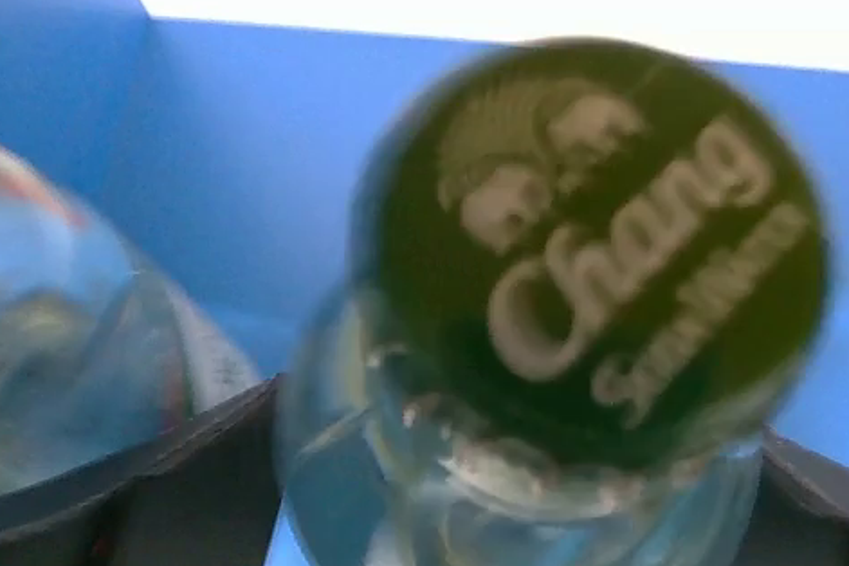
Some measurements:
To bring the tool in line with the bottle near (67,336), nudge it left.
